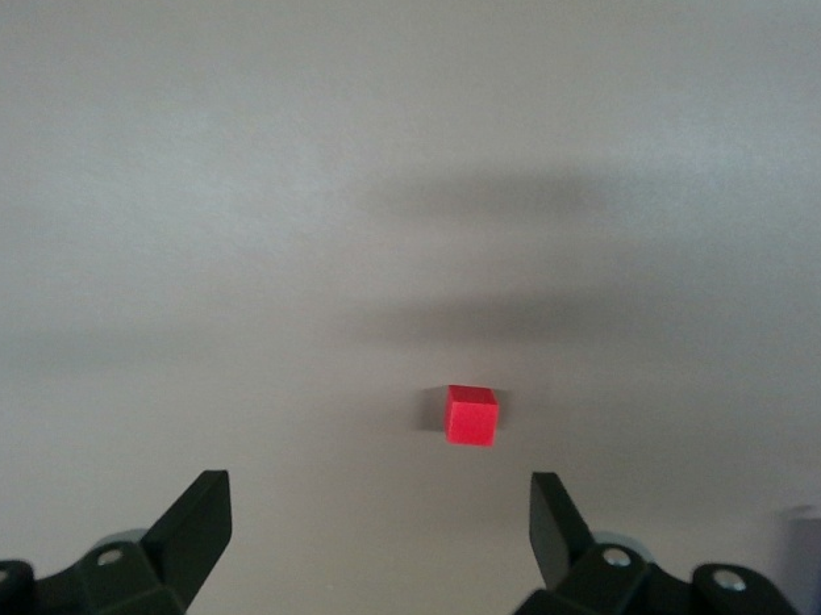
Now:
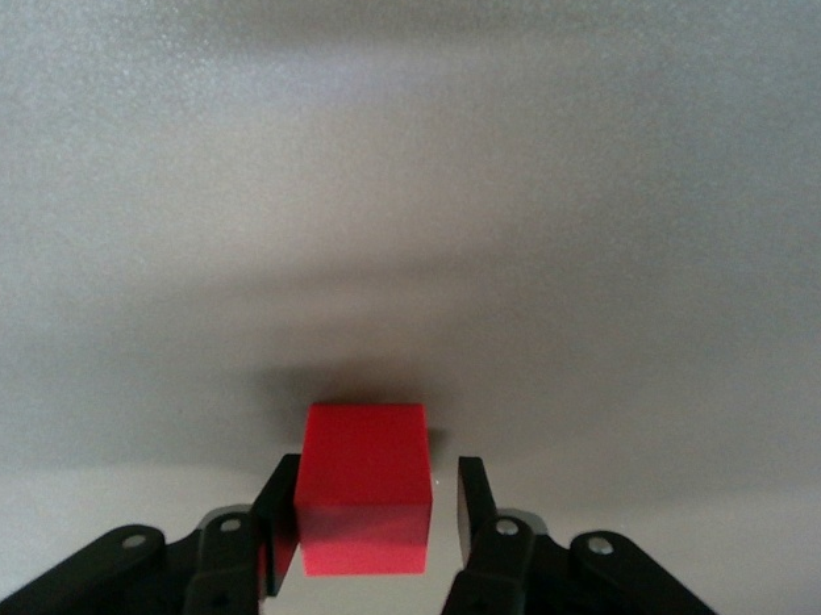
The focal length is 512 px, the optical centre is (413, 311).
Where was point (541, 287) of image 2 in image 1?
[540, 345]
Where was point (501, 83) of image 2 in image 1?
[529, 284]
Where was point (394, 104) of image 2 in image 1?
[500, 287]
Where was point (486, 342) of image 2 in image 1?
[521, 365]
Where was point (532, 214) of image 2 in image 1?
[537, 321]
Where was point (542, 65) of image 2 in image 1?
[539, 280]
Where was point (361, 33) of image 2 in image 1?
[494, 270]
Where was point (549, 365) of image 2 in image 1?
[543, 377]
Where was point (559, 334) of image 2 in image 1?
[546, 364]
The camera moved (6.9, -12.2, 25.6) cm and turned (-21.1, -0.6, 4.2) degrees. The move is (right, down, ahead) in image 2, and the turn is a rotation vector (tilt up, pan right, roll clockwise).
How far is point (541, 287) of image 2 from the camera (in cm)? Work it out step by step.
Same point in image 1: (540, 345)
Lens distortion: small
Corrected for the turn = (540, 345) rotated by (21.1, 0.6, -4.2) degrees = (547, 141)
Disparity in y = 141 - 287 = -146 px
Pixels from centre = 141 - 311 = -170 px
Depth = (focal length * move down - pixels from centre * move ahead) / disparity = (512 * (-12.2) - (-170) * 25.6) / (-146) = (-6246.4 - (-4352)) / (-146) = -1894.4 / (-146) = 13.0 cm
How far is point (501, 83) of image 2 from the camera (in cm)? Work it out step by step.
Same point in image 1: (529, 284)
Lens distortion: small
Corrected for the turn = (529, 284) rotated by (21.1, 0.6, -4.2) degrees = (536, 72)
Disparity in x = 536 - 501 = 35 px
Pixels from centre = 536 - 413 = 123 px
Depth = (focal length * move right - pixels from centre * move ahead) / disparity = (512 * 6.9 - 123 * 25.6) / 35 = (3532.8 - 3148.8) / 35 = 384 / 35 = 11.0 cm
